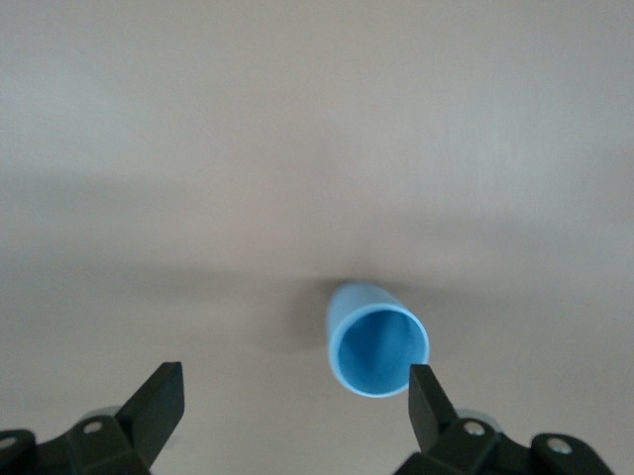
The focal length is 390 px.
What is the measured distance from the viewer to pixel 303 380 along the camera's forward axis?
397 millimetres

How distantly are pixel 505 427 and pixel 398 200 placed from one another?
0.952 ft

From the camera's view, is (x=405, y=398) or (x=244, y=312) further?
(x=405, y=398)

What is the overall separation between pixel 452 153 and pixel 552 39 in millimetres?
138

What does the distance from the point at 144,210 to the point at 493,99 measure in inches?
13.46

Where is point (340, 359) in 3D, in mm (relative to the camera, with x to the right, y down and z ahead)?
(16, 95, 310)

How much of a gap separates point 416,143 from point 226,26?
0.198 meters

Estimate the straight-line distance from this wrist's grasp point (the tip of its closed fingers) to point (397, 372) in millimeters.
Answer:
171

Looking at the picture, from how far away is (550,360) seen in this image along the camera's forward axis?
0.418 meters

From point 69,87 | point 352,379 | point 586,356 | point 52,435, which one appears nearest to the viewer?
point 352,379

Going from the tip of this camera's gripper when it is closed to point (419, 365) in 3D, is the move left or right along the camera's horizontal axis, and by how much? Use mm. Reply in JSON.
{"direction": "right", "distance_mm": 48}

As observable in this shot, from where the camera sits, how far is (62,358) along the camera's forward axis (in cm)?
37.1

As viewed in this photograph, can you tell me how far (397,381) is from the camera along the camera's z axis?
304 mm

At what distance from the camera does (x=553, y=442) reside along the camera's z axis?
0.098 metres

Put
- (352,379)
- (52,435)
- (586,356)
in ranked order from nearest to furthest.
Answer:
(352,379)
(52,435)
(586,356)

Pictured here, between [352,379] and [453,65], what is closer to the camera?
[352,379]

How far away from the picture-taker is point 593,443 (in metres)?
0.444

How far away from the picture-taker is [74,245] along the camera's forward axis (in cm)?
35.1

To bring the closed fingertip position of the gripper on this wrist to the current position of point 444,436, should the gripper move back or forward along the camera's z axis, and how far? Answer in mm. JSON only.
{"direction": "back", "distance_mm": 59}

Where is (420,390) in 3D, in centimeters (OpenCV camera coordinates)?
(3.5, 5.1, 13.2)

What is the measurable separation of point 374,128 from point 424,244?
123mm

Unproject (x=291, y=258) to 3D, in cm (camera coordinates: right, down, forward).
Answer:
(-2.7, 1.6, 37.1)

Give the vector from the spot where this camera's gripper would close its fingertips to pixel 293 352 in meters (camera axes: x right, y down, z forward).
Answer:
(-0.016, 0.051, 0.226)

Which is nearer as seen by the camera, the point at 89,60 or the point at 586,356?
the point at 89,60

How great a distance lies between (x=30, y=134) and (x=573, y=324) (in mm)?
563

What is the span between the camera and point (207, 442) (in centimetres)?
40.1

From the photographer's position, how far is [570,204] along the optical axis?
386mm
